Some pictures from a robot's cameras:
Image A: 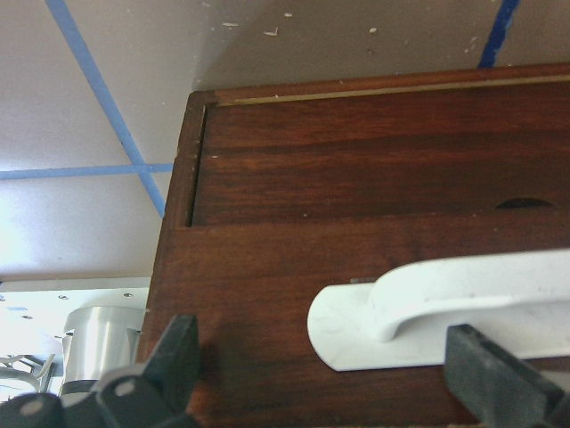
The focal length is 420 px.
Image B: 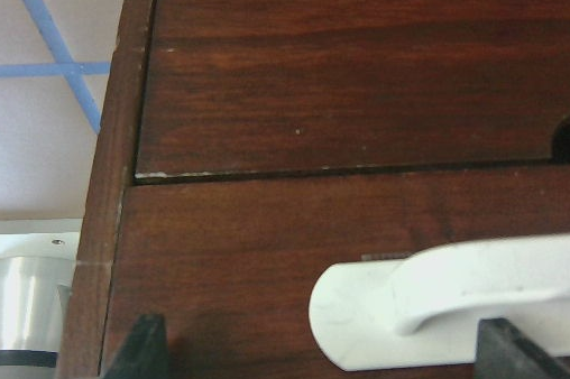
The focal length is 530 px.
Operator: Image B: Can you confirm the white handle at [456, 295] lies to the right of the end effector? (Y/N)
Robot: Y.
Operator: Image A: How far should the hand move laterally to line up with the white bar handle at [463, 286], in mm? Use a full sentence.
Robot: The lateral move that lines the hand up with the white bar handle at [463, 286] is 41 millimetres right.
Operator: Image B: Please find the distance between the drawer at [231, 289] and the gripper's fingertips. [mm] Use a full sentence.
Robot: Measured from the fingertips, the drawer at [231, 289] is 29 millimetres away.
